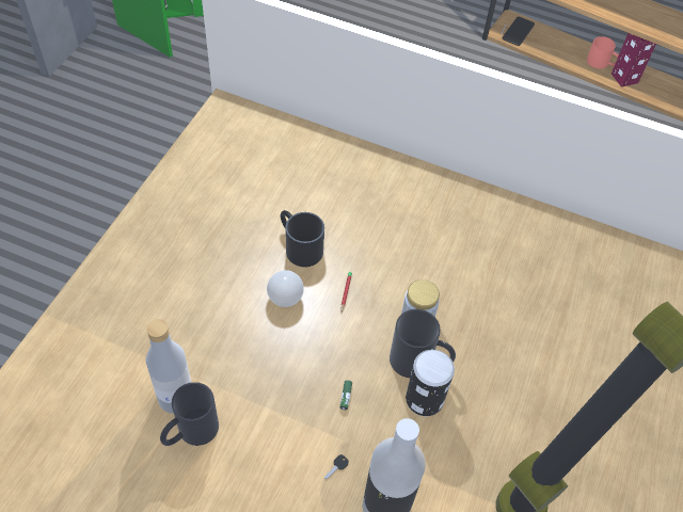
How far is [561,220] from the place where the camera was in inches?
64.68

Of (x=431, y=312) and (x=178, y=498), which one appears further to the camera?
(x=431, y=312)

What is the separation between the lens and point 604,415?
1.049 m

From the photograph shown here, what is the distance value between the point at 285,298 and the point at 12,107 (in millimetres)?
1719

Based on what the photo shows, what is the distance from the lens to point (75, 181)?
8.383 ft

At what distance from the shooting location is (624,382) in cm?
101.1

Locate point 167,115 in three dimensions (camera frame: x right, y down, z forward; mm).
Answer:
(-585, -471, 2739)

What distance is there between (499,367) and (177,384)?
22.10 inches

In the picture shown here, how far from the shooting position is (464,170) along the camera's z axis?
1690 mm

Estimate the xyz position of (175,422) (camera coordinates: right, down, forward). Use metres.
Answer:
(-0.257, 0.259, 1.264)

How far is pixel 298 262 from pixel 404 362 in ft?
0.977

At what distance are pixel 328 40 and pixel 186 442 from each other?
79.3 cm

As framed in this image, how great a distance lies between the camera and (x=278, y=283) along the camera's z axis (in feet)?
4.749

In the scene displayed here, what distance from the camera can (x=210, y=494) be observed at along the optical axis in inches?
50.68

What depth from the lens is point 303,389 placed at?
139.9 cm

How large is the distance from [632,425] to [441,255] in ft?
1.518

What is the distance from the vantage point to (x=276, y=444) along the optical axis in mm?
1340

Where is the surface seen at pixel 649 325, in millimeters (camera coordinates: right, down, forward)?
(366, 83, 960)

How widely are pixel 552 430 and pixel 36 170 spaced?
186.8cm
